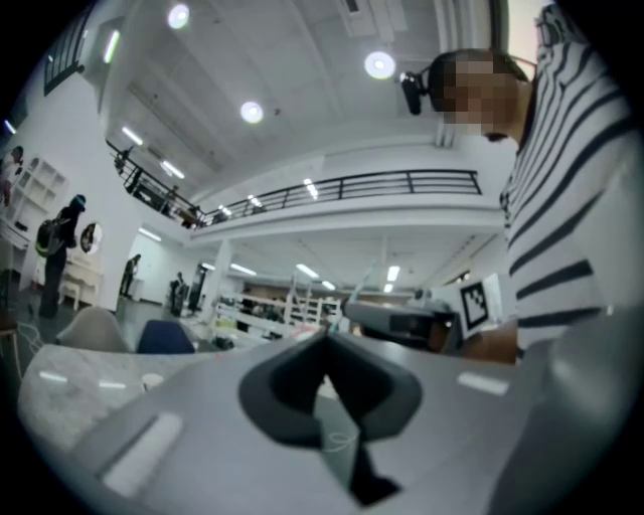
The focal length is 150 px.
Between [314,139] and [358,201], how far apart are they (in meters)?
2.893

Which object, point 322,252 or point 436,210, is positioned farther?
point 322,252

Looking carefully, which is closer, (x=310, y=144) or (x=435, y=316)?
(x=435, y=316)

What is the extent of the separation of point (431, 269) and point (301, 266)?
3.865 m

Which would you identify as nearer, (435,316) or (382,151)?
(435,316)

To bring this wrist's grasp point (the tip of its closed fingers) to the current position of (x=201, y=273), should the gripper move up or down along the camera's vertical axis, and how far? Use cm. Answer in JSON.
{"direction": "down", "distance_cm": 83.1}

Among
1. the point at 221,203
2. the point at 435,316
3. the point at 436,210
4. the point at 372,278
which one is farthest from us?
the point at 221,203

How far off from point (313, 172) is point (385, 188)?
153.20 inches

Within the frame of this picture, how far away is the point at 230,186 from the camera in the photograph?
4936mm

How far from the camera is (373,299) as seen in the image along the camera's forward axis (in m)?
6.777

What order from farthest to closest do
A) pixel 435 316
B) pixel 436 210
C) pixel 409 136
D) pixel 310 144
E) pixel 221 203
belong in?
pixel 221 203, pixel 310 144, pixel 409 136, pixel 436 210, pixel 435 316

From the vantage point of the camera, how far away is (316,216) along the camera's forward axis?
98.76 inches

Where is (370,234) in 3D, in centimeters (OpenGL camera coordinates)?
(76.0, 35.3, -233.5)

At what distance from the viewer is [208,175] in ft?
18.257

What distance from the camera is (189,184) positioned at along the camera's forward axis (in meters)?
5.933

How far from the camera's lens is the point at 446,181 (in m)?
2.100

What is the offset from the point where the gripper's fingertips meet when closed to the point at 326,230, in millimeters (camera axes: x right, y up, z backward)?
(48, 472, -2284)

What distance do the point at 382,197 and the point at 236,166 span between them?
221.99 inches

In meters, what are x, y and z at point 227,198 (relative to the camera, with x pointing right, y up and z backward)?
(-5.072, 3.121, -7.032)

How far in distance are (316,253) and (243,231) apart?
1.903 meters

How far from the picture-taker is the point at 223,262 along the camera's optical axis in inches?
119.79

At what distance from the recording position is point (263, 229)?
2855mm

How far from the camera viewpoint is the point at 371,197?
7.239 feet

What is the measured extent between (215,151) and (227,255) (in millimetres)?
4740

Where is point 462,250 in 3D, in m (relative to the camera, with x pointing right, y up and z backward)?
(3.069, 0.133, -2.649)

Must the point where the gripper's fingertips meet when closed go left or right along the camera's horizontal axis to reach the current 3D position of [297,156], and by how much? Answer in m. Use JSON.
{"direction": "left", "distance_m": 0.710}

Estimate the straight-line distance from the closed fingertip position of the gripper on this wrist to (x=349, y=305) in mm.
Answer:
71
